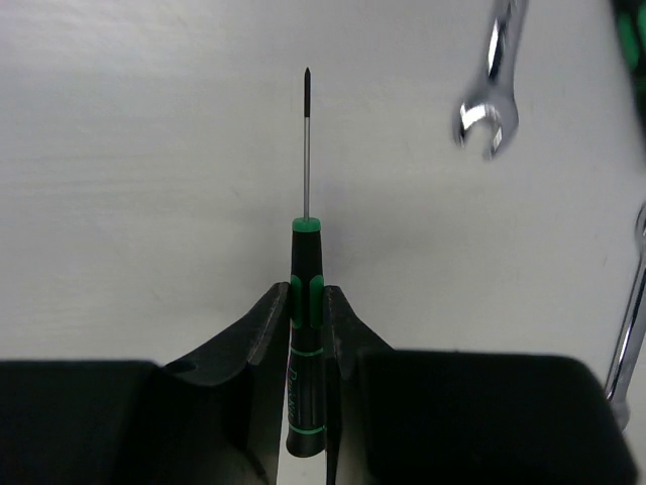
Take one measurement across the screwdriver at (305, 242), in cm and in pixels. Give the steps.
Actual size ≈ 14.9 cm
Edges: (305, 71), (305, 457)
Size in the image = 457 - 71 = 386 px
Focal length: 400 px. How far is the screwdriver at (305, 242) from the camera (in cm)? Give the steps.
Depth = focal length · actual size / size in the image = 400 · 14.9 / 386 = 15.4 cm
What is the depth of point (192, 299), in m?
0.174
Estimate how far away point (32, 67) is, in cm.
13.9
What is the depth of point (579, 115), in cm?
18.1
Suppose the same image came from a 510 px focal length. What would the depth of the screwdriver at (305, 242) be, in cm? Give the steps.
Depth = focal length · actual size / size in the image = 510 · 14.9 / 386 = 19.7 cm
